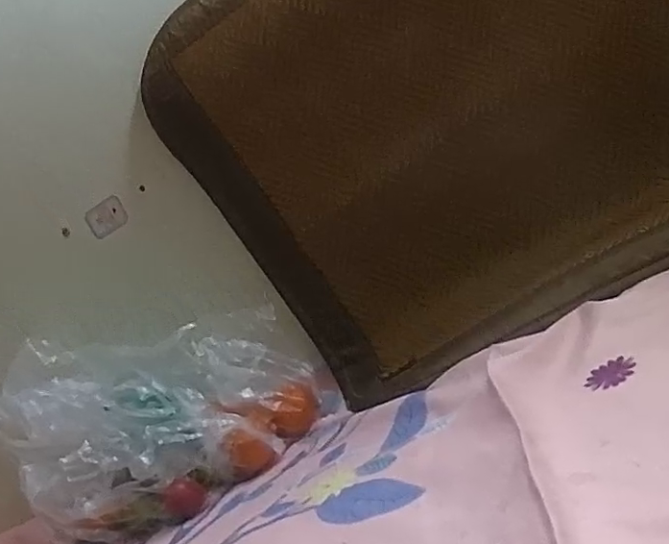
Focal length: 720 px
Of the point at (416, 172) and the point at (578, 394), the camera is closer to the point at (578, 394).
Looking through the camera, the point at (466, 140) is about 46.8 cm away.
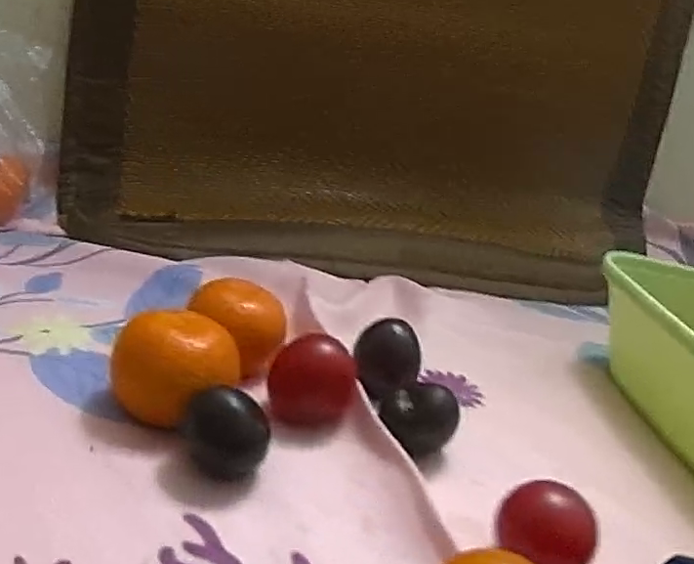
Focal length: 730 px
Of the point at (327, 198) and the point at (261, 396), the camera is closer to the point at (261, 396).
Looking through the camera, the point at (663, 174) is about 50.2 cm away.
